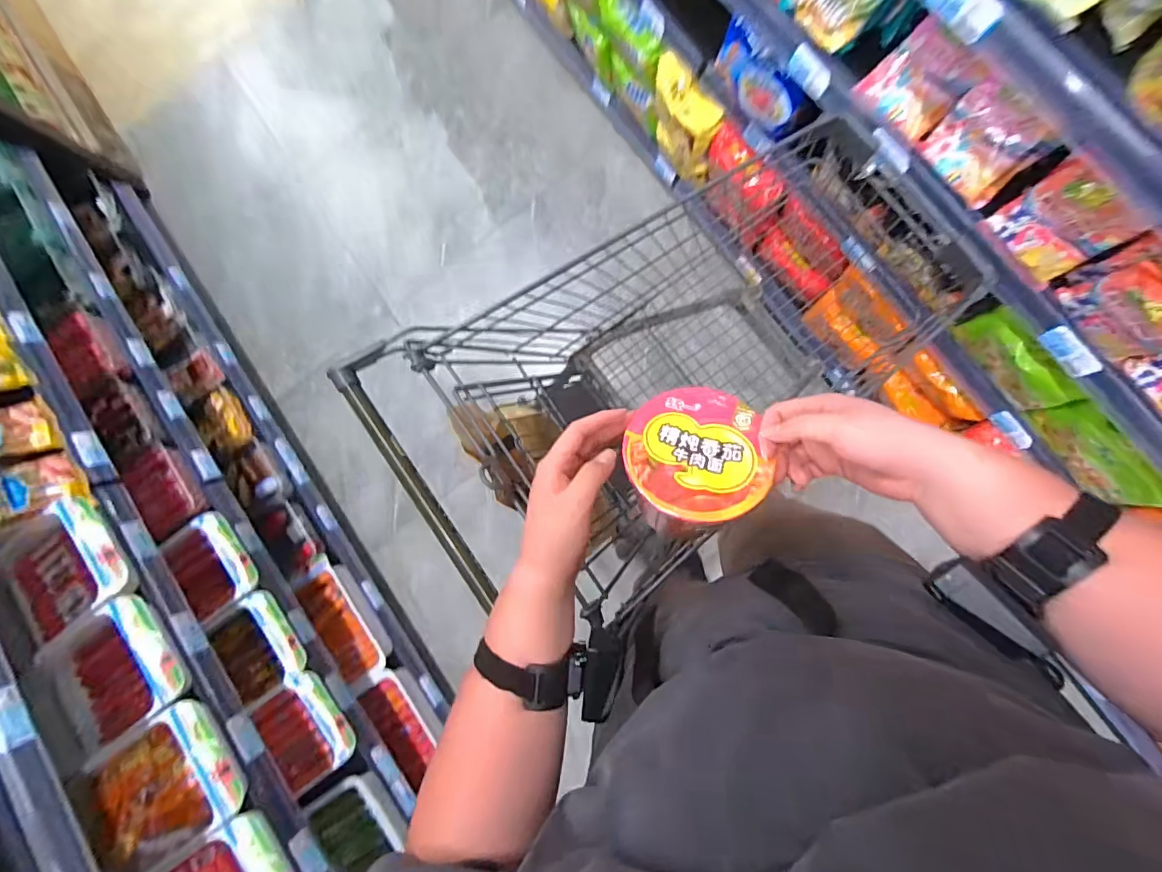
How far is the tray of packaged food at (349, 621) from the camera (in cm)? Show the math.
Endpoints: (318, 562), (383, 669)
True span ~ 34.1 cm
Apparent span = sqrt((383 - 318)**2 + (669 - 562)**2) = 125 px
Focal length ~ 490 px
Depth = focal length * true span / apparent span = 490 * 34.1 / 125 = 133.7 cm
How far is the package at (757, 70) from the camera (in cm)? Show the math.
Endpoints: (727, 25), (805, 124)
True span ~ 22.8 cm
Apparent span = sqrt((805 - 727)**2 + (124 - 25)**2) = 126 px
Depth = focal length * true span / apparent span = 490 * 22.8 / 126 = 88.7 cm
